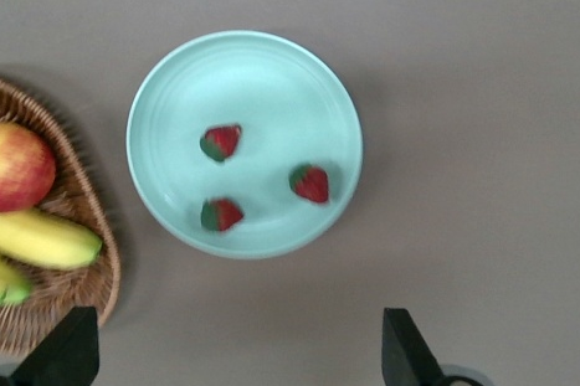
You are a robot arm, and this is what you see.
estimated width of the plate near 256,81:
0.198 metres.
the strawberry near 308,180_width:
0.033 metres.
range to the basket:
0.467 metres.
